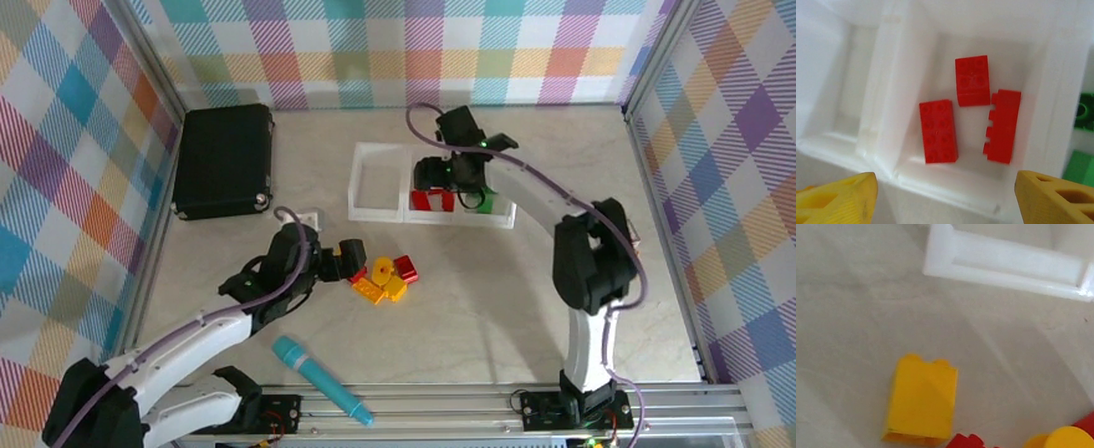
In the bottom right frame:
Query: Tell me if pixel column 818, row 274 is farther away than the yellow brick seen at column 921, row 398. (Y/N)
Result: Y.
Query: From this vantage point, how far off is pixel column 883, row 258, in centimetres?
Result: 25.0 centimetres.
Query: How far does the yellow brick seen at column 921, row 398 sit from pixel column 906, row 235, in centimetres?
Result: 12.6 centimetres.
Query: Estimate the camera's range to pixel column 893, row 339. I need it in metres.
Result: 0.229 metres.
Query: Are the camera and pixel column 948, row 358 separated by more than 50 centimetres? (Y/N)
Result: N.
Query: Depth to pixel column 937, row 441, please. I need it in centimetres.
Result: 19.4 centimetres.
